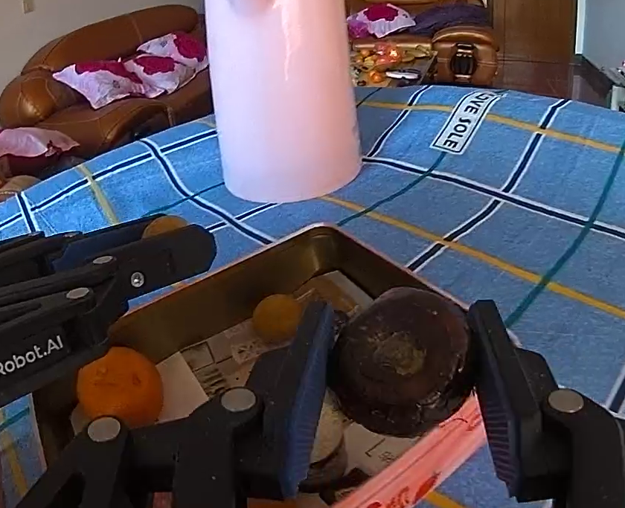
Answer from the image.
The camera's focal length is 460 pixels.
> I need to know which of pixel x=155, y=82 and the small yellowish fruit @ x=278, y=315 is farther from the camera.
pixel x=155, y=82
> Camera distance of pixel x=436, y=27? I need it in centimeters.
roughly 302.8 centimeters
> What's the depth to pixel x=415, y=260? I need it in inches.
roughly 12.1 inches
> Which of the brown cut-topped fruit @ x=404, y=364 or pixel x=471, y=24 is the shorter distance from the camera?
the brown cut-topped fruit @ x=404, y=364
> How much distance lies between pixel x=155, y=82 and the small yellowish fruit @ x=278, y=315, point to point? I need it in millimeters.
roughly 2429 millimeters
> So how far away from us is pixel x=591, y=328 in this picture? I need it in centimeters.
roughly 22.7 centimeters
